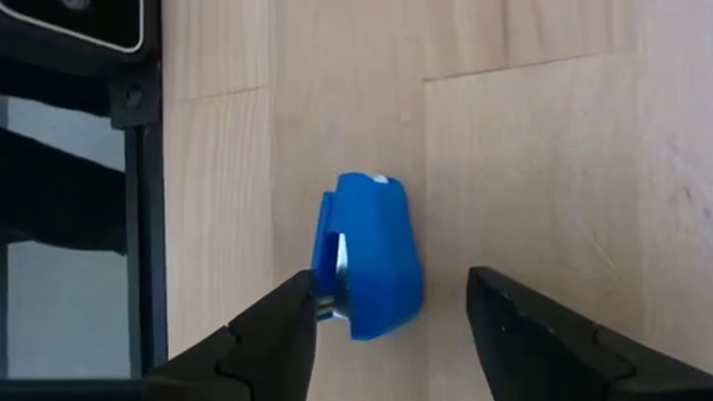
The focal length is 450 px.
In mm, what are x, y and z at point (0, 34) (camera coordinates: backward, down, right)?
(-113, -43, -92)

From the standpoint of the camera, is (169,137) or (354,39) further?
(169,137)

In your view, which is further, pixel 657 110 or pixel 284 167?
pixel 284 167

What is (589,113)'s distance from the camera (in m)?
0.092

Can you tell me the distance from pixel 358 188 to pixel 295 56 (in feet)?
0.140

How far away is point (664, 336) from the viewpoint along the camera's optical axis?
87mm

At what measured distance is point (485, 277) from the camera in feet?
0.318

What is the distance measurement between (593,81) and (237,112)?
8.8cm

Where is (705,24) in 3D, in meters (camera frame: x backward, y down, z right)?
(-0.084, -0.032, 0.064)

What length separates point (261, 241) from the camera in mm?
122

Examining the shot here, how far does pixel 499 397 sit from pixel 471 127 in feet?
0.187

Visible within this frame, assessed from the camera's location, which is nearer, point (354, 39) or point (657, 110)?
point (657, 110)

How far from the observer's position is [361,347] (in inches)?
4.34

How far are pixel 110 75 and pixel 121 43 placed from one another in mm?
16

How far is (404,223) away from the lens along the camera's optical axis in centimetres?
10.3

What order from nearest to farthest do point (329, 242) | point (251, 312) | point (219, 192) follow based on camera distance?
point (251, 312)
point (329, 242)
point (219, 192)

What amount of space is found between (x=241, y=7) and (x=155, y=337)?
0.339 feet

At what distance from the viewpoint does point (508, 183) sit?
9.8 centimetres

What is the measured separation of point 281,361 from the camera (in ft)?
0.232

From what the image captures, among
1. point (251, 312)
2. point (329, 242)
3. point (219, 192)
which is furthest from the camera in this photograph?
point (219, 192)

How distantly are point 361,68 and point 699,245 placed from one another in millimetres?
80

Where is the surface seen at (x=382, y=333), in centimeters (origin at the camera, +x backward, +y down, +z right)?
(-9.7, 2.9, 0.5)

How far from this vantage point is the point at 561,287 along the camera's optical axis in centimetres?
9.5
